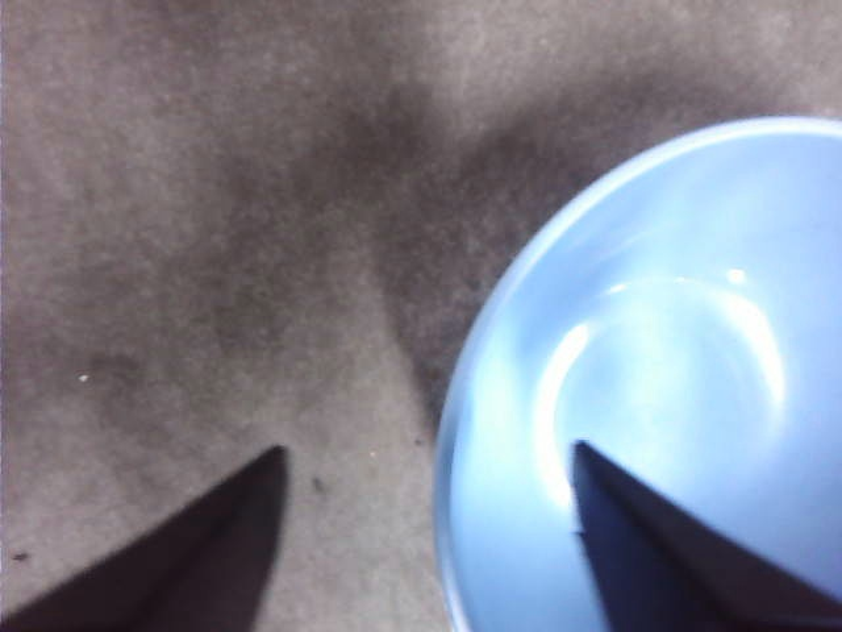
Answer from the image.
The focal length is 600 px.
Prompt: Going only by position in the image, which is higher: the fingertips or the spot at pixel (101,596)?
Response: The fingertips.

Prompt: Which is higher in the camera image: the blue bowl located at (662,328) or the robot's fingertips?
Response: The blue bowl located at (662,328).

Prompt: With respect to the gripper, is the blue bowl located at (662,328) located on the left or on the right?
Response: Right.

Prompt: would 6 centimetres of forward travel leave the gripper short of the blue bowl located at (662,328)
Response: No.

